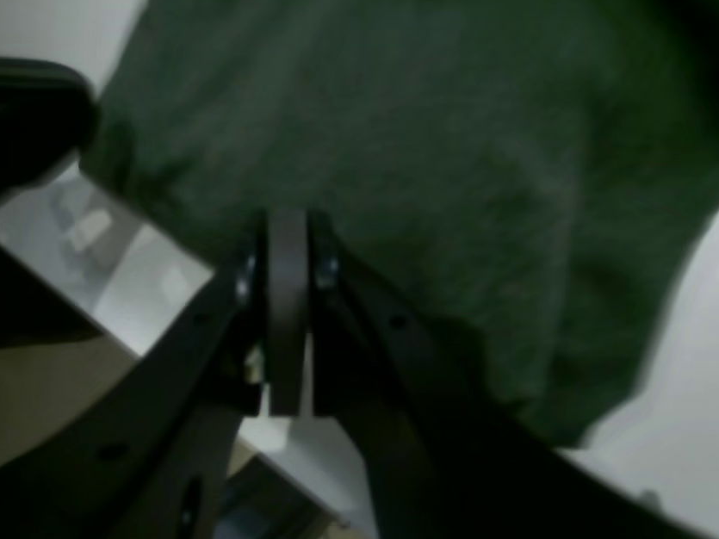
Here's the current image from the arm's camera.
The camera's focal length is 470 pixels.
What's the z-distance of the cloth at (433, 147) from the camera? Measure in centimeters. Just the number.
17.0
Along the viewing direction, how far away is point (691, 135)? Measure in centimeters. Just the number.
14.5
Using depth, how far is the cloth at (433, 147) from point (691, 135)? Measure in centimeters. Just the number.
7.1
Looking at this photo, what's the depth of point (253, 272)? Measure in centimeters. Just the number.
9.4
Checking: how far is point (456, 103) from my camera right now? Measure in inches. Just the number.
6.6
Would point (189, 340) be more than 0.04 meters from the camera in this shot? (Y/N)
Y
